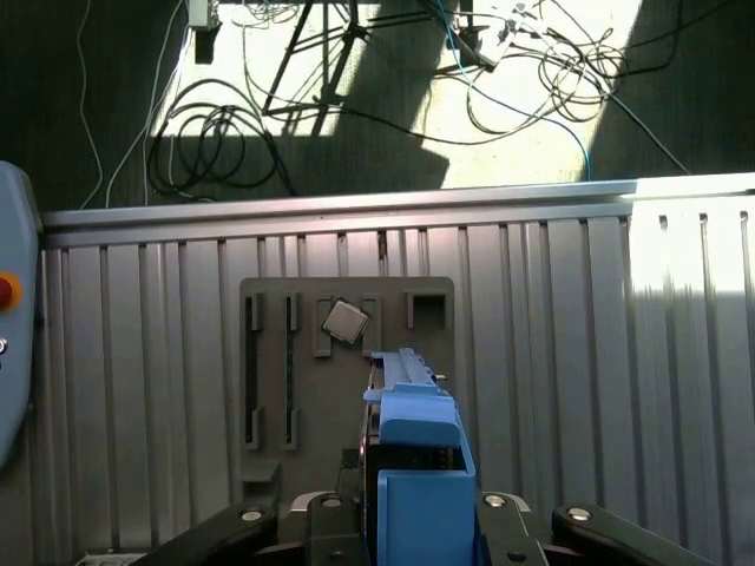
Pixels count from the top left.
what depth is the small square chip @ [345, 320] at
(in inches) 17.3
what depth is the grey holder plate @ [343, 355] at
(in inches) 17.6
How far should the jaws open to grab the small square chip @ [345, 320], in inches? 1.5
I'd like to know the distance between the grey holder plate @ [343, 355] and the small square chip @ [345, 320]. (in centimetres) 3.5
